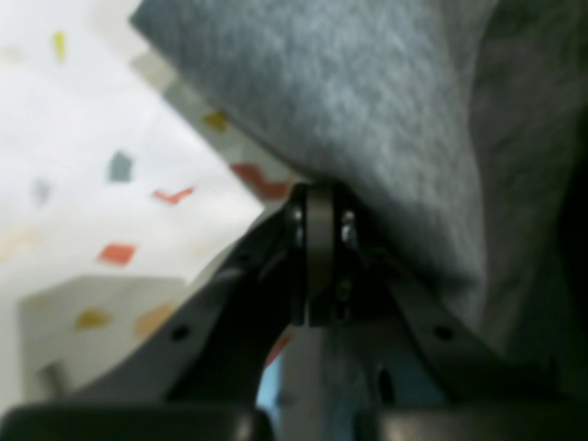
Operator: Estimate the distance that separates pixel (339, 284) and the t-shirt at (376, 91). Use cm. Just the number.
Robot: 5.7
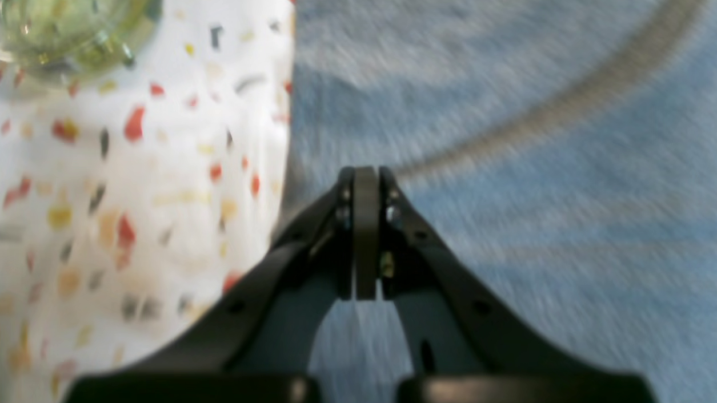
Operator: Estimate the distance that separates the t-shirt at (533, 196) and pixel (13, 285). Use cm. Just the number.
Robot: 27.2
